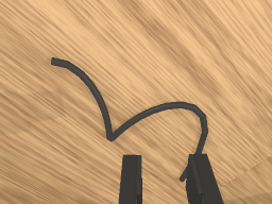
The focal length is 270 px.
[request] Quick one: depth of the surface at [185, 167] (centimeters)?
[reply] 28.0 centimeters or so.
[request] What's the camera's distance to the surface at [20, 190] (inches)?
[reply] About 12.1 inches from the camera.
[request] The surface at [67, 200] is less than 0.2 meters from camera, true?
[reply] nope
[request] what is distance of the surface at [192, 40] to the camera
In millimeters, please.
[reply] Somewhere near 220 millimeters.
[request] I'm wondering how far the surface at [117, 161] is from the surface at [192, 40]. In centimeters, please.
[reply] 14.1 centimeters
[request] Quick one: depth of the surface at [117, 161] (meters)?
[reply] It's 0.280 meters away.
